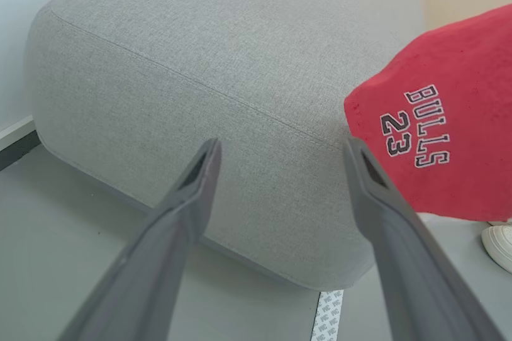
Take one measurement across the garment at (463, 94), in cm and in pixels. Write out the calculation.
True size ≈ 15.2 cm
Endpoints: (441, 215), (479, 15)
Size in pixels = √((479 − 441)² + (215 − 15)²) = 204 px
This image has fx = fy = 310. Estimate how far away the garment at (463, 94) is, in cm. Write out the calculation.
Distance from the camera = focal length × true size ÷ size in pixels = 310 × 15.2 ÷ 204 = 23.1 cm
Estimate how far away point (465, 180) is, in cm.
21.9
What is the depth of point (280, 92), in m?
0.362
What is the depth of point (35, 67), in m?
0.390
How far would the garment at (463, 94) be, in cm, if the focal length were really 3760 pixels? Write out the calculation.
Distance from the camera = focal length × true size ÷ size in pixels = 3760 × 15.2 ÷ 204 = 280.2 cm
